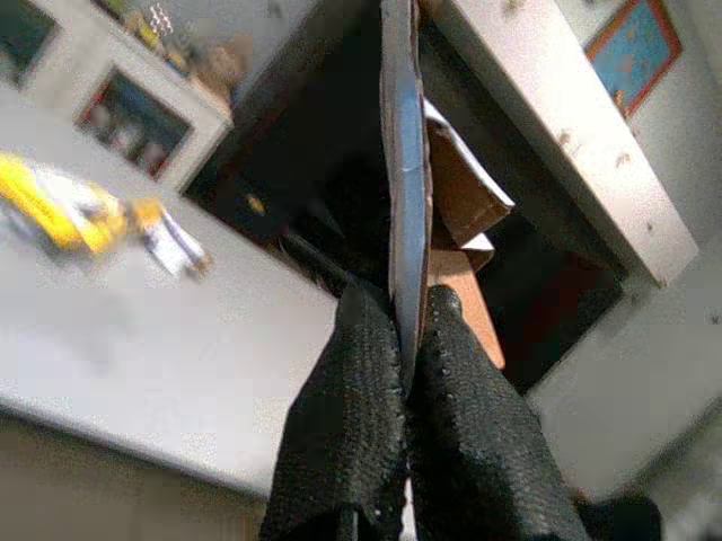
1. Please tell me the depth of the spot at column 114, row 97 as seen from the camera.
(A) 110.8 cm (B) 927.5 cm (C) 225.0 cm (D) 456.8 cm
A
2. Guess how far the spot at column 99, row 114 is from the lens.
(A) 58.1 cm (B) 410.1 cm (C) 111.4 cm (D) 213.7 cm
C
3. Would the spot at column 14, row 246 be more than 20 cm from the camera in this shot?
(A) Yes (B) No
A
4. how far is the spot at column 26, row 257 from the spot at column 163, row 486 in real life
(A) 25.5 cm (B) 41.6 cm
A
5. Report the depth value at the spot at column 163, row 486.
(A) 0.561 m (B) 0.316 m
B
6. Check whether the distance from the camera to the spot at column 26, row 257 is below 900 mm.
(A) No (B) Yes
B
